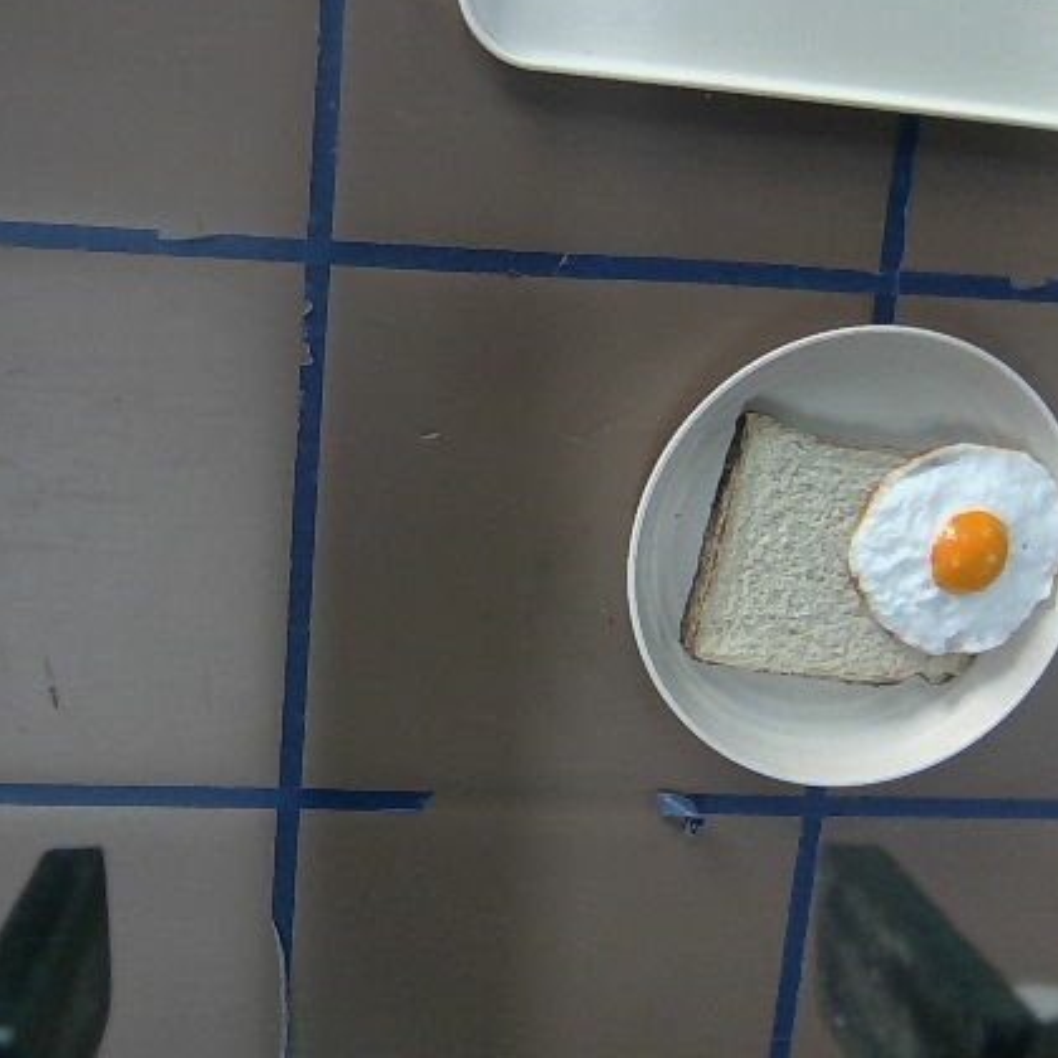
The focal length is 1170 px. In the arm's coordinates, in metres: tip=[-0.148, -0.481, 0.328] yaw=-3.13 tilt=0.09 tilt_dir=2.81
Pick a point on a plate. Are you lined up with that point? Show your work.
Plate: at (812, 736)
Going straight down, the gripper lands at: (332, 483)
Error right in the image ≈ 0.208 m
Error up in the image ≈ -0.119 m
Image right, in the arm's axes = (cos(yaw), sin(yaw)) = (cos(-3.13), sin(-3.13)) = (-1.000, -0.012)
Image up, in the arm's axes = (-sin(yaw), cos(yaw)) = (0.012, -1.000)
Move = error right × image right + error up × image up = 0.208 × (-1.000, -0.012) + (-0.119) × (0.012, -1.000) = (-0.209, 0.117) m
Target = tip + move = (-0.148, -0.481) + (-0.209, 0.117) = (-0.357, -0.364) m
Distance to move = √((-0.209)² + 0.117²) = 0.240 m
Lined up (within 0.02 m)? 0.240 ≥ 0.02, so no
